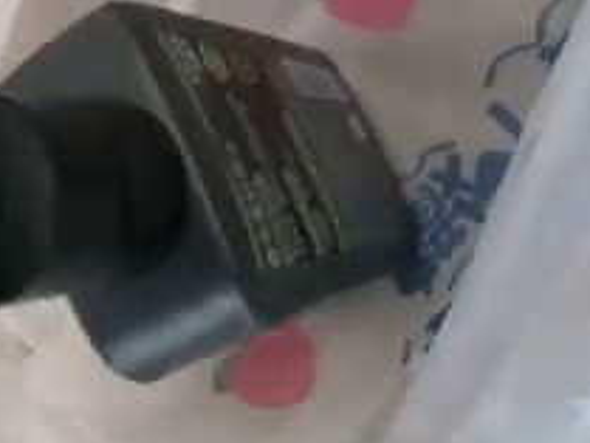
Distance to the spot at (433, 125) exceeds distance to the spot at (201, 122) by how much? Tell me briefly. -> The spot at (433, 125) sits 64 millimetres further back.
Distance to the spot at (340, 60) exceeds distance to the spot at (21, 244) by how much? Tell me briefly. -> The spot at (340, 60) sits 120 millimetres further back.
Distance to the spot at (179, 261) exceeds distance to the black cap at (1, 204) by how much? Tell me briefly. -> The spot at (179, 261) sits 33 millimetres further back.
